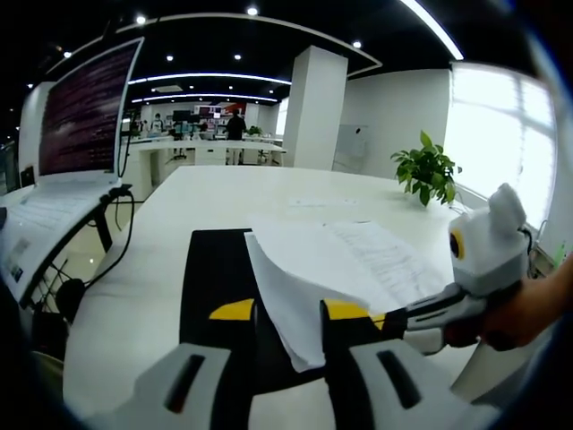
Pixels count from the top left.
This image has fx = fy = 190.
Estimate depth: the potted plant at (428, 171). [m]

0.70 m

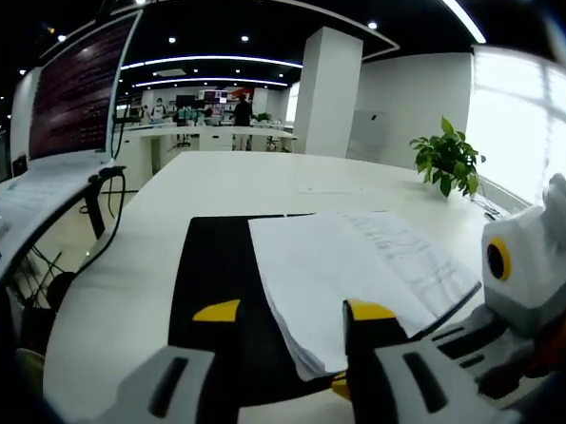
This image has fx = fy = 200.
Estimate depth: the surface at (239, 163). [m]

0.76 m

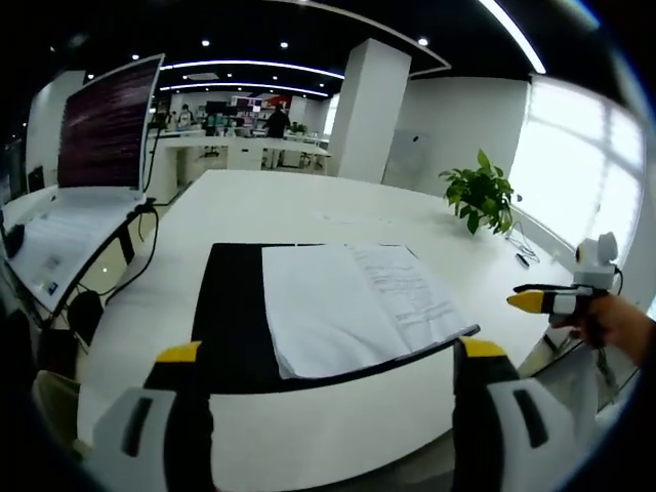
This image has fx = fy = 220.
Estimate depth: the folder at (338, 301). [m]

0.34 m

